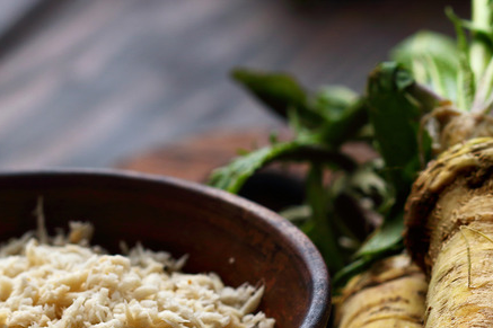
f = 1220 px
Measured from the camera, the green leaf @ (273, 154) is 369 mm away.
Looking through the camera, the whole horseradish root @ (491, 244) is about 305 mm away.
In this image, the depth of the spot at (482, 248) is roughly 305 mm.
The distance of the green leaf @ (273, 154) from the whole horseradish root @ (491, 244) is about 89 mm.
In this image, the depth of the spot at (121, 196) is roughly 333 mm.
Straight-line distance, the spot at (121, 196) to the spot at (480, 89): 108 mm.
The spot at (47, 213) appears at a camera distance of 335 mm.
